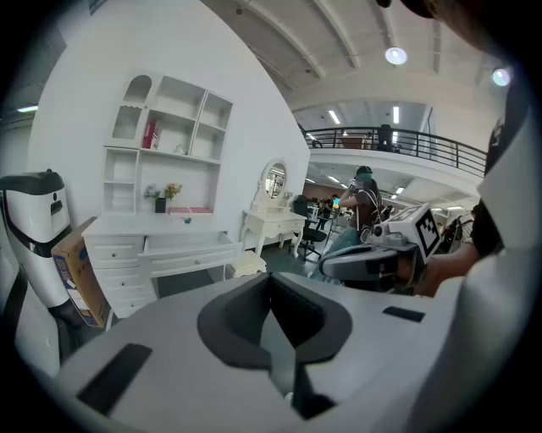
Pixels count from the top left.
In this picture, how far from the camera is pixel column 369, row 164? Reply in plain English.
Somewhere near 10.3 feet.
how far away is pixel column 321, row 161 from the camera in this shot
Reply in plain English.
Roughly 14.1 feet from the viewpoint.
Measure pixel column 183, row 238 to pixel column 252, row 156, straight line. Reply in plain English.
Best guess: 4.3 feet.
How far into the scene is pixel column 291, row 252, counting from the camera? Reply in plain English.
Maybe 8.1 feet.
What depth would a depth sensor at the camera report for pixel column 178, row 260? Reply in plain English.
Depth: 1.9 feet.
